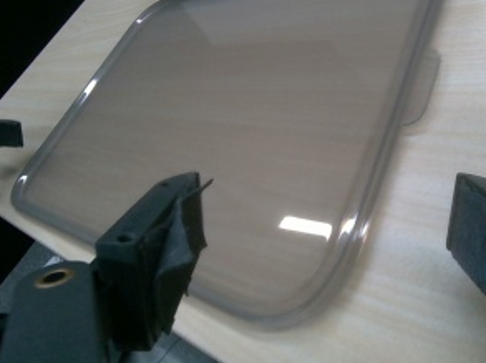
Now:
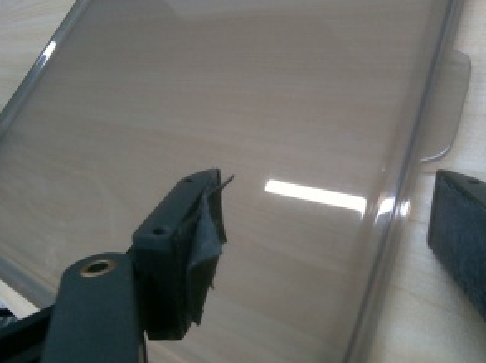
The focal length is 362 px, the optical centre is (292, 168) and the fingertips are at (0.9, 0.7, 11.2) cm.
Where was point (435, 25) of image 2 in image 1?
[415, 32]
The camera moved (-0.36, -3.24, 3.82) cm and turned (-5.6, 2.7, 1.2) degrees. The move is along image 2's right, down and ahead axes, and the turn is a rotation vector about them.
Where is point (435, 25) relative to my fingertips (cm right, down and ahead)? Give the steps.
In image 1: (415, 32)
Lens distortion: small
Corrected for the turn = (415, 32) rotated by (5.6, -2.7, -1.2) degrees = (398, -10)
Shift in x = 398 - 435 = -37 px
Pixels from centre = 398 - 292 = 106 px
Depth = (focal length * move right - pixels from centre * move ahead) / shift = (362 * (-0.36) - 106 * 3.82) / (-37) = (-130.32 - 404.92) / (-37) = -535.24 / (-37) = 14.5 cm
Right of the camera = (x - centre x) * depth / focal length = (435 - 292) * 14.5 / 362 = 5.7 cm
Down from the camera = (y - centre y) * depth / focal length = (25 - 168) * 14.5 / 362 = -5.7 cm
Offset = (right, down, depth) - fingertips = (5.7, -5.7, 14.5) - (0.9, 0.7, 11.2) = (4.8, -6.4, 3.3) cm
Is that point where the fingertips would close? no
